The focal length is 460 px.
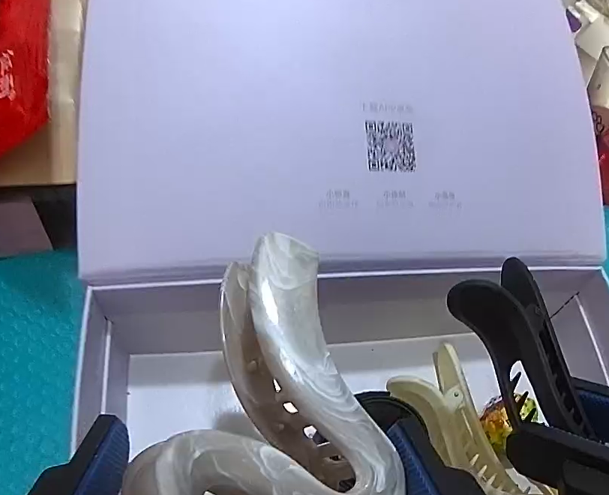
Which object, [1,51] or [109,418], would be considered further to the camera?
[1,51]

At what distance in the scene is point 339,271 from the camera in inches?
6.35

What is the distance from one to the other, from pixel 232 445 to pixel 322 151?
10.7 cm

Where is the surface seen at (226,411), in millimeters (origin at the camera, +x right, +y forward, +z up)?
(-31, 179, -67)

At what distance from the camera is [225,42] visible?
0.515ft

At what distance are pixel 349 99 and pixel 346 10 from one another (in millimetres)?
40

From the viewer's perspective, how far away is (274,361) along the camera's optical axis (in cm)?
10.1

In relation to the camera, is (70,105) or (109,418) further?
(70,105)

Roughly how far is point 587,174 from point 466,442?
13.1 cm

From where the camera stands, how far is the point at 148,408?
17.4 centimetres

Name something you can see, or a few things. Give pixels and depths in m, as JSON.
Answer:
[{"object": "pearly wavy clip", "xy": [276, 469], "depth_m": 0.085}, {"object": "cream clip", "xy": [465, 432], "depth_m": 0.167}, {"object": "open box", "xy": [103, 363], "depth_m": 0.151}]

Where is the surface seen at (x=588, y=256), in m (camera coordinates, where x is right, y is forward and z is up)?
(0.130, 0.181, 0.000)

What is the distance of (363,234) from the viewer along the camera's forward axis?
0.529 ft

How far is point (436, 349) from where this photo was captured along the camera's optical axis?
20.7 centimetres

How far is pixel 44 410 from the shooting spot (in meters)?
0.167

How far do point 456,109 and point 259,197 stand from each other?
8.7 centimetres

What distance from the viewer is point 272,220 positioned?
0.512 ft

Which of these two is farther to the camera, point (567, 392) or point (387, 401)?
point (387, 401)
